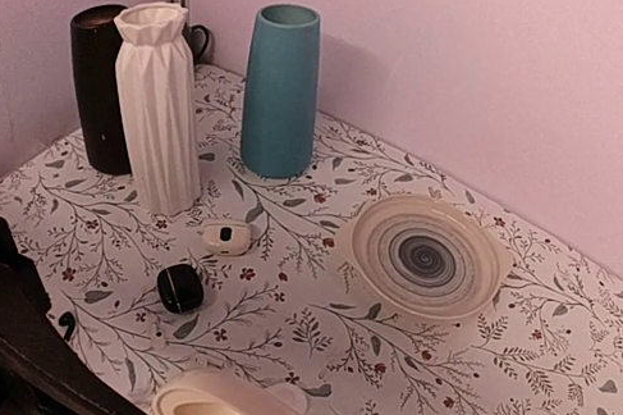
After a quarter turn to the left, which edge would the white vase at pixel x=155, y=62 be closer to, the top or bottom?
bottom
Suppose the teal vase at pixel x=283, y=62 stays put and the white vase at pixel x=155, y=62 gets nudged toward it. Seen from the camera, does the white vase at pixel x=155, y=62 slide right or left?
right
